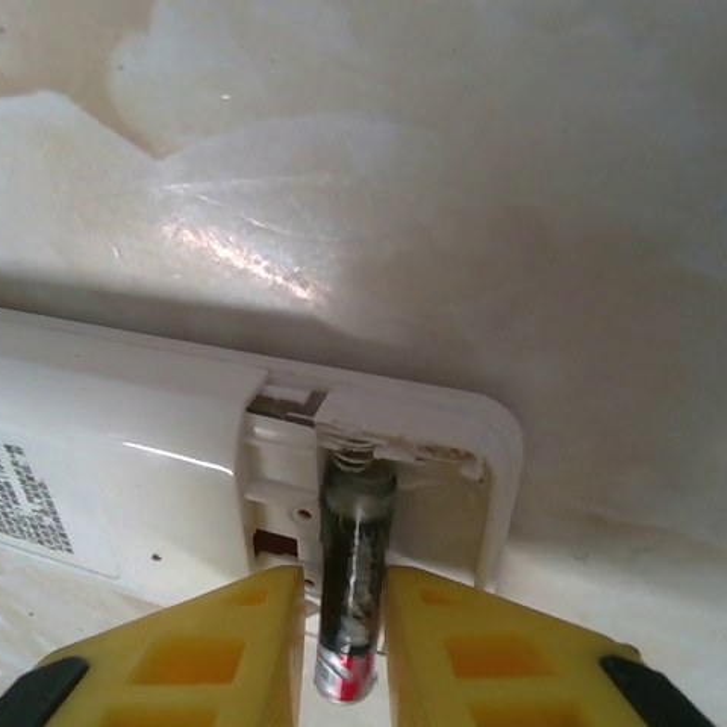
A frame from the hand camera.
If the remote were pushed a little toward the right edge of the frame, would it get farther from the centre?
No
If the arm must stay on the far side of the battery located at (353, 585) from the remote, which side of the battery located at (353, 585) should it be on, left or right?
Right
